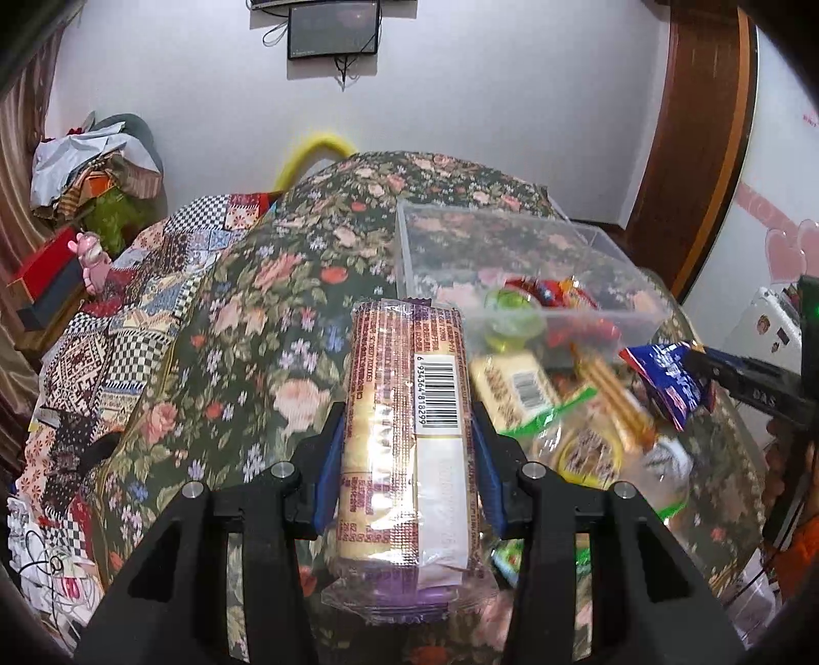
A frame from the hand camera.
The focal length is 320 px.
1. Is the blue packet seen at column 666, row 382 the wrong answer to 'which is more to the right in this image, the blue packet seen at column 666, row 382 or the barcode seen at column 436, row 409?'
no
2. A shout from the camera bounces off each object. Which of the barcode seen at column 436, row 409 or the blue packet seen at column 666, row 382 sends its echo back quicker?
the barcode
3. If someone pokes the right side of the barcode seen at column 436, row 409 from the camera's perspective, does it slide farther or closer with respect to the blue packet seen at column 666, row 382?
farther
